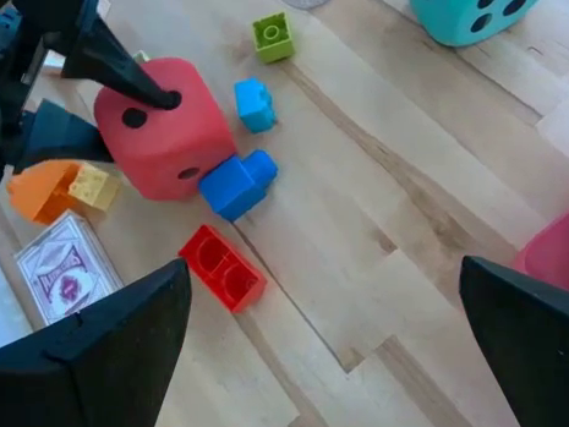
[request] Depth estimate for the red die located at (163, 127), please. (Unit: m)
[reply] ~0.278 m
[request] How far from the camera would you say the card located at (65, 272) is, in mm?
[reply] ~344 mm
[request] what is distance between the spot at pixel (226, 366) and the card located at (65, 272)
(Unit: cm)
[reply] ~16.2 cm
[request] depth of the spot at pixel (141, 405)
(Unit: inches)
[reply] ~3.1 in
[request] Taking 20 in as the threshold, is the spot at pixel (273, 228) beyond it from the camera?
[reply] no
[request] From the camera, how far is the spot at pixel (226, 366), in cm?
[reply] ~30.5 cm
